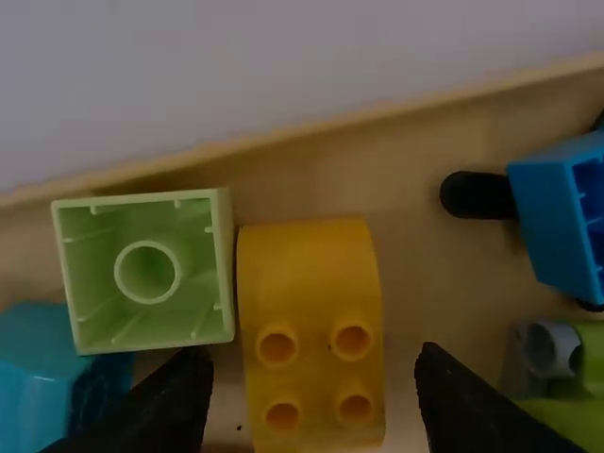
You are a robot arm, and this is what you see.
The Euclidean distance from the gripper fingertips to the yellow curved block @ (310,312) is 2.0 centimetres.
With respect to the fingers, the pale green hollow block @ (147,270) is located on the left.
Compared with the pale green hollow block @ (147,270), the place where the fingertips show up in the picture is lower.
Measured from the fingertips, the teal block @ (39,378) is 5.8 centimetres away.
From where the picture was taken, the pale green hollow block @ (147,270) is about 8.1 centimetres away.
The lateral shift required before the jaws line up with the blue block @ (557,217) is 5.4 centimetres right.
